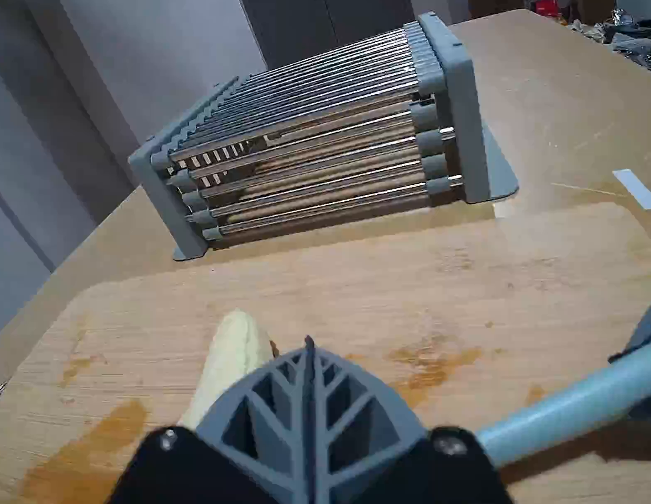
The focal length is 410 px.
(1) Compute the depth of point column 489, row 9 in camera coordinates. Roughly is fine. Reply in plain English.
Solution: Around 2.93 meters.
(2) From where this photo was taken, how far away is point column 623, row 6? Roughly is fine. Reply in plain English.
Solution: 2.88 meters.
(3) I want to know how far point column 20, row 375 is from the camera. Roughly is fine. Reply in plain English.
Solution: Estimated at 0.23 meters.
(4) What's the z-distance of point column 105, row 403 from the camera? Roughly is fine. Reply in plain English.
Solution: Maybe 0.19 meters.
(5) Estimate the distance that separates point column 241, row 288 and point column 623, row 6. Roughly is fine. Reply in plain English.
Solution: Just about 4.23 meters.
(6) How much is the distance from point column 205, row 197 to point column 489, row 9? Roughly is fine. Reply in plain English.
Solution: Roughly 3.52 meters in a straight line.
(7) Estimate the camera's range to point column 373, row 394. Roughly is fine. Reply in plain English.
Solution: Close to 0.08 meters.
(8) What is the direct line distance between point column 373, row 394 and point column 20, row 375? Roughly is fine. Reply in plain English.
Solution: My estimate is 0.26 meters.
